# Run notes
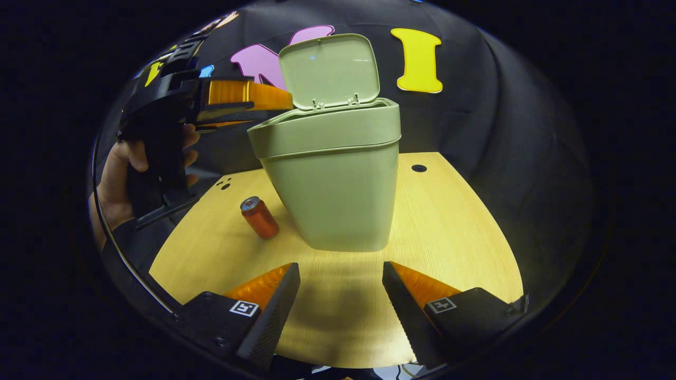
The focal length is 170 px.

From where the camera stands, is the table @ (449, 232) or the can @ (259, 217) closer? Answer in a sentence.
Of the table @ (449, 232) and the can @ (259, 217), the shallower in depth is the table.
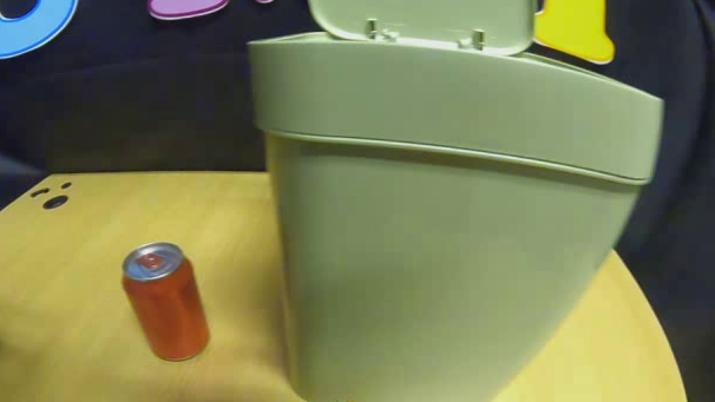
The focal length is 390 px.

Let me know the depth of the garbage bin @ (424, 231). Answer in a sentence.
The range from the camera to the garbage bin @ (424, 231) is 16.9 cm.
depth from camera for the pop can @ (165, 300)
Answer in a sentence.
The scene depth at the pop can @ (165, 300) is 25.7 cm.
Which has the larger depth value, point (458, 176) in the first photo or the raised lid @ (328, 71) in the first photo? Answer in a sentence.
Of point (458, 176) in the first photo and the raised lid @ (328, 71) in the first photo, the one farther from the camera is point (458, 176) in the first photo.
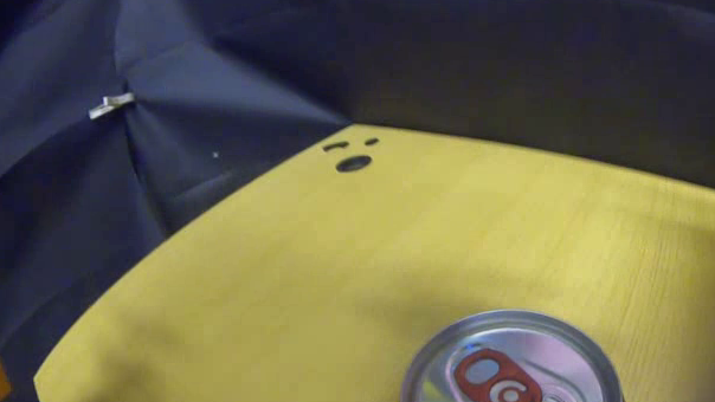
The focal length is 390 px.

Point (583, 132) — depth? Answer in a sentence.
From where the picture was taken, point (583, 132) is about 39.3 cm away.
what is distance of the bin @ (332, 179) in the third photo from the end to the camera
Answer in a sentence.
Relative to the camera, the bin @ (332, 179) in the third photo from the end sits at a depth of 20.8 cm.
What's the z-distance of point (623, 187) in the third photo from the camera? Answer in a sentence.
Along the camera's viewing axis, point (623, 187) in the third photo is 36.4 cm out.
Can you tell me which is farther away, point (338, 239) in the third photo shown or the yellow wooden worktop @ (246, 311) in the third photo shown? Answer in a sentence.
Of point (338, 239) in the third photo shown and the yellow wooden worktop @ (246, 311) in the third photo shown, the one with the larger depth is point (338, 239) in the third photo shown.
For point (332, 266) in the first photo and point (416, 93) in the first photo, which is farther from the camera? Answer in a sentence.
Comparing point (416, 93) in the first photo and point (332, 266) in the first photo, the more distant object is point (416, 93) in the first photo.
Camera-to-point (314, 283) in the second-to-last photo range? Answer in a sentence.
Point (314, 283) in the second-to-last photo lies at roughly 19.7 cm from the camera.
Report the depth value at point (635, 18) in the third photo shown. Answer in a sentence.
Relative to the camera, point (635, 18) in the third photo shown sits at a depth of 24.4 cm.
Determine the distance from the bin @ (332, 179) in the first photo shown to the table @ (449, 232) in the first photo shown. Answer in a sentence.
The 3D distance between the bin @ (332, 179) in the first photo shown and the table @ (449, 232) in the first photo shown comes to 28.6 cm.
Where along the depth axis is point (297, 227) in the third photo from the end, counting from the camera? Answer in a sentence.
Point (297, 227) in the third photo from the end sits 30.8 cm from the camera.
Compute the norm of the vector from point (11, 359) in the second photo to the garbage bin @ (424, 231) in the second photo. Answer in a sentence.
distance from point (11, 359) in the second photo to the garbage bin @ (424, 231) in the second photo is roughly 42.9 cm
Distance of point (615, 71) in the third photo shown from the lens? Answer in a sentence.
The camera sees point (615, 71) in the third photo shown at a depth of 30.1 cm.
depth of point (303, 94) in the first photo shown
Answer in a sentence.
Measured from the camera, point (303, 94) in the first photo shown is 29.3 cm away.
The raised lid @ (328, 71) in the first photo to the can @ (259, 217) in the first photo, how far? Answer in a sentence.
The distance from the raised lid @ (328, 71) in the first photo to the can @ (259, 217) in the first photo is 38.2 cm.
